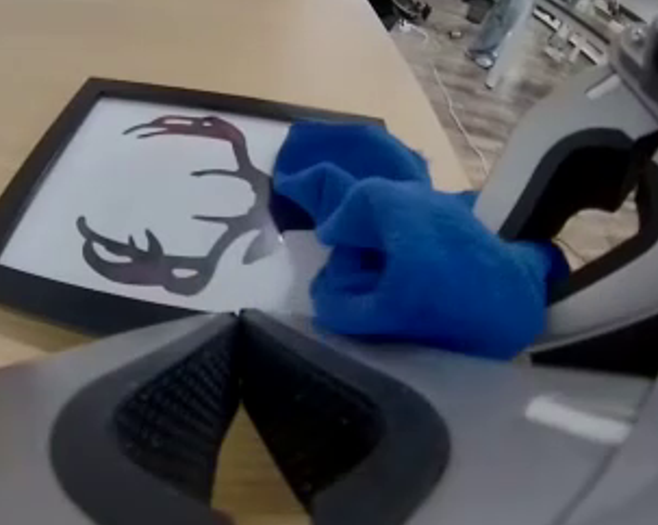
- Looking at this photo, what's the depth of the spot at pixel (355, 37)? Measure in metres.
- Looks like 0.302 m.
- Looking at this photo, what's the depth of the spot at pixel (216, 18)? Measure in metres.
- Looks like 0.249 m.
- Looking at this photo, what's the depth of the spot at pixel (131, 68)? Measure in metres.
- Looks like 0.180 m.
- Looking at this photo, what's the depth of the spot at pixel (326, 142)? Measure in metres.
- Looks like 0.161 m.
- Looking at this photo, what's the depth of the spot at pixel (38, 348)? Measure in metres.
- Looks like 0.097 m.
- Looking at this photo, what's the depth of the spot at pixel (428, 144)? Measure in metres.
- Looks like 0.235 m.
